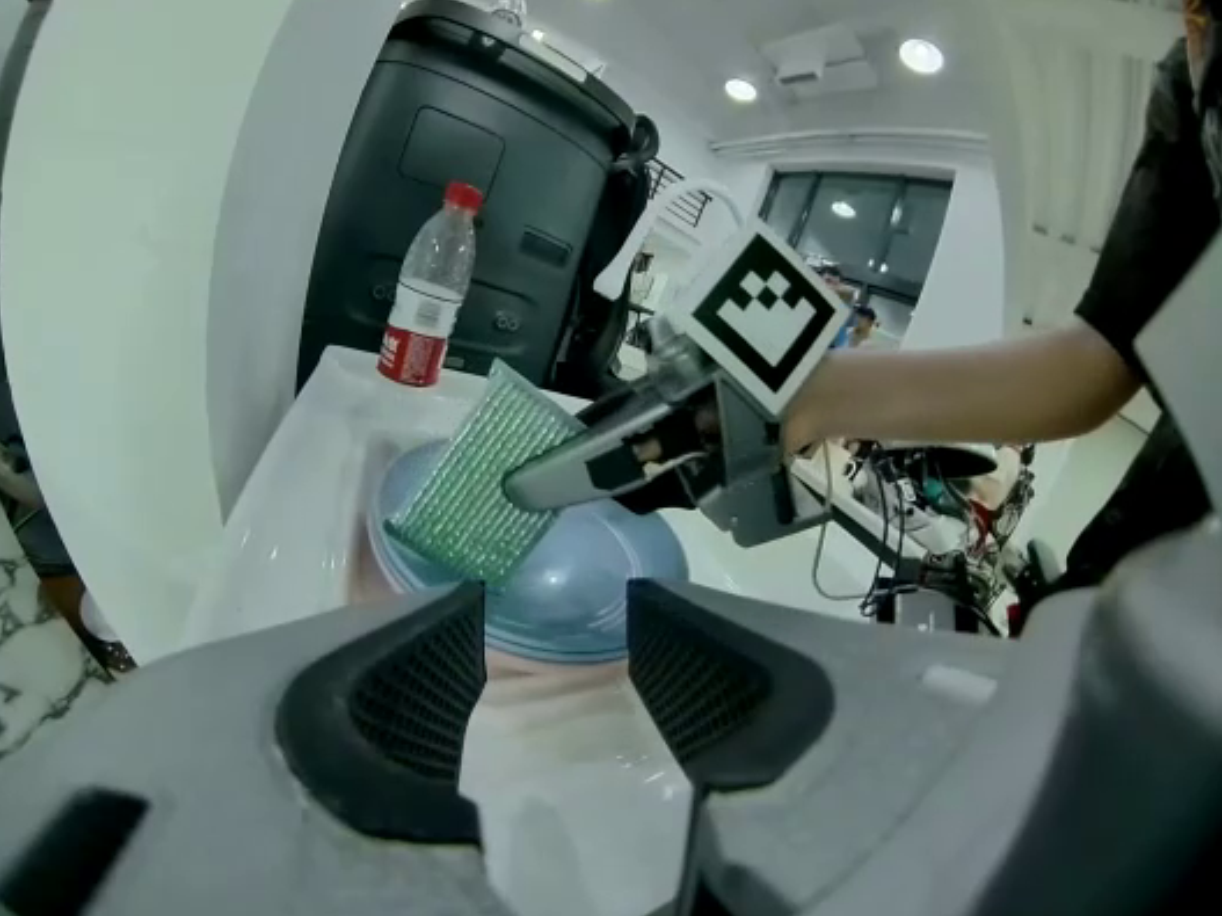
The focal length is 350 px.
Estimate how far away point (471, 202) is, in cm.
28.3
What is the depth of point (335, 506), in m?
0.206
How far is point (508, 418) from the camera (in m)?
0.199
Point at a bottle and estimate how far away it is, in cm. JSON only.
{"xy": [439, 256], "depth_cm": 28.8}
